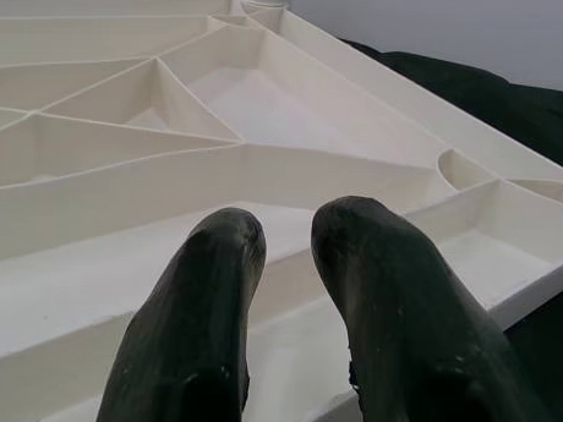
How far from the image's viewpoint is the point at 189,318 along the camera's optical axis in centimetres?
6.3

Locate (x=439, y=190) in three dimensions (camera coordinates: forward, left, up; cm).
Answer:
(24.9, -7.7, 1.1)

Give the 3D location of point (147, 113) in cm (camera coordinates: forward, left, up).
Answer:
(27.0, 7.5, 5.5)

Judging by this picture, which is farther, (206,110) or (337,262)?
(206,110)

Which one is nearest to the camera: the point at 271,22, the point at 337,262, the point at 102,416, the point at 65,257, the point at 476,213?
the point at 102,416

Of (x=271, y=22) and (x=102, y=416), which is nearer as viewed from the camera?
(x=102, y=416)

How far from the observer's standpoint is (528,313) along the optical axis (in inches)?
8.34

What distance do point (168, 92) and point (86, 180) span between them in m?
0.11

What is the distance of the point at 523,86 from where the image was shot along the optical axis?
45.9 centimetres

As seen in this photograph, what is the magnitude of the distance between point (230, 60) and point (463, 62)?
9.73 inches

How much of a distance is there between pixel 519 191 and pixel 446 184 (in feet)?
0.11

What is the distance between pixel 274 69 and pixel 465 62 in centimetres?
22.3

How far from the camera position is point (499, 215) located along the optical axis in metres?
0.24

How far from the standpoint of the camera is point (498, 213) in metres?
0.24

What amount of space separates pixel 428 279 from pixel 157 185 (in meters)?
0.14

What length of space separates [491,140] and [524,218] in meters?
0.05

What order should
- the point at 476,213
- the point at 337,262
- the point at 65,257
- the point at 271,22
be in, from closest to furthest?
the point at 337,262
the point at 65,257
the point at 476,213
the point at 271,22

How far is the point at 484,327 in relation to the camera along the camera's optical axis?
2.58 inches

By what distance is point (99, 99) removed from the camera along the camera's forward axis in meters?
0.24

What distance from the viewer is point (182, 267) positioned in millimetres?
73

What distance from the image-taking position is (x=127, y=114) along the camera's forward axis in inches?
10.23

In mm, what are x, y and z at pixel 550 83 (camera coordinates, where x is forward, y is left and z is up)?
(453, -241, 115)

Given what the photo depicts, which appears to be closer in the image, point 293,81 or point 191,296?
point 191,296
